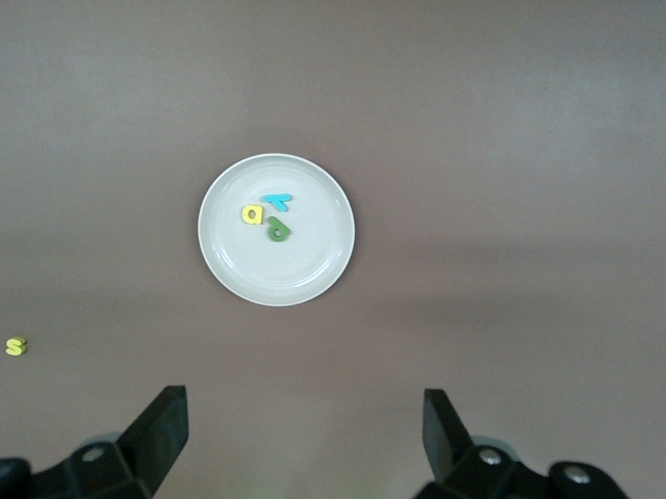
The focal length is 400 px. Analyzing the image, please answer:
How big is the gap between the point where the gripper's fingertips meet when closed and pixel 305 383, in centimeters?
44.9

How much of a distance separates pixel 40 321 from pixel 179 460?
0.287 meters

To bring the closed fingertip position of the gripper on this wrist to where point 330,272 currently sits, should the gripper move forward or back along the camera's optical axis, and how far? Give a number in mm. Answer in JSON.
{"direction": "forward", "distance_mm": 373}

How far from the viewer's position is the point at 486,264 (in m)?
0.561

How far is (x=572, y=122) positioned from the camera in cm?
52.2

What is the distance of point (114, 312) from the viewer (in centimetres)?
55.5

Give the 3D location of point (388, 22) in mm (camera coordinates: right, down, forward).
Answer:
(64, -278, 485)

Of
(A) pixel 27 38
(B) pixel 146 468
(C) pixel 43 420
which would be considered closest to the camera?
(B) pixel 146 468

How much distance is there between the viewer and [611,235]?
1.834 ft

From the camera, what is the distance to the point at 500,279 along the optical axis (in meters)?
0.567

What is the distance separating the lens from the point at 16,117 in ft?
1.612

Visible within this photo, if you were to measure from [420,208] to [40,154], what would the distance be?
0.492m

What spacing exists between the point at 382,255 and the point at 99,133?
394 mm

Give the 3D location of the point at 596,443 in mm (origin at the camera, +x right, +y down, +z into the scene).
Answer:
(417, 308, 637)

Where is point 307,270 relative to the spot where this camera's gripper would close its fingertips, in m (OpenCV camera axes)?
(-0.027, -0.033, 0.383)

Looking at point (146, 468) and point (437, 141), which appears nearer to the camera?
point (146, 468)

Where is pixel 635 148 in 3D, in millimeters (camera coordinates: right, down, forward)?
(400, -138, 533)

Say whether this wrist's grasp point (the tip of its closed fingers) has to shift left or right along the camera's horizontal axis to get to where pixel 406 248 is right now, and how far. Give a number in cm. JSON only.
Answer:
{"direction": "right", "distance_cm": 10.7}

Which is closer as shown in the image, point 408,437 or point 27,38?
point 27,38

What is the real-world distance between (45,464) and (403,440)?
1.788 feet

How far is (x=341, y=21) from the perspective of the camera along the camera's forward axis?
482 millimetres

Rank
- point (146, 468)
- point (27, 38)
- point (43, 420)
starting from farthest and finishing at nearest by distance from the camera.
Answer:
1. point (43, 420)
2. point (27, 38)
3. point (146, 468)

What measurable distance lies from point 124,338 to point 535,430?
0.635 meters

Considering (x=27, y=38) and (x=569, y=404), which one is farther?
(x=569, y=404)

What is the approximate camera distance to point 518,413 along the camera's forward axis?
618 millimetres

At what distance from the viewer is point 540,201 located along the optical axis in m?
0.544

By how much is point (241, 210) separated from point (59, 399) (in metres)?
0.393
